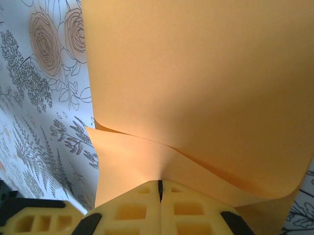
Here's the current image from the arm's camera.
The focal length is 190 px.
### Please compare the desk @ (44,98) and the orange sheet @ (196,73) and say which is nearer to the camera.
orange sheet

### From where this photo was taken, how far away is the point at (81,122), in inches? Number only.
4.9

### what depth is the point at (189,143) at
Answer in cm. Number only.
7.5

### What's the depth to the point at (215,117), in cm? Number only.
6.5

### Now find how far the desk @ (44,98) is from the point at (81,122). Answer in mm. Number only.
50

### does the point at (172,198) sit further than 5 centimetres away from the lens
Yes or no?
Yes.

